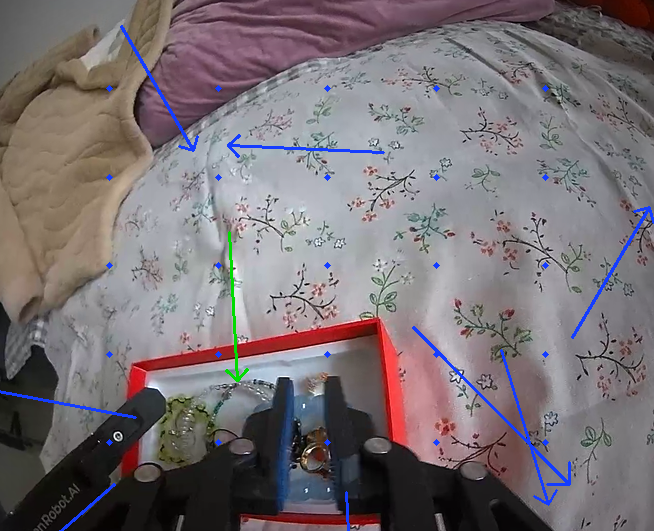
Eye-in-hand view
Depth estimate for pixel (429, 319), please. Approximately 7.2 inches
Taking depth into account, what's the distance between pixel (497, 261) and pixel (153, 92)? Approximately 22.1 inches
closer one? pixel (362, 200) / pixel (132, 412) Pixel (132, 412)
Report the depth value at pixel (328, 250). Approximately 9.3 inches
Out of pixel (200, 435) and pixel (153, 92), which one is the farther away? Pixel (153, 92)
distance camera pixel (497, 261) Approximately 7.0 inches
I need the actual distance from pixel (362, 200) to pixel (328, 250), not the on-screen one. Approximately 2.0 inches
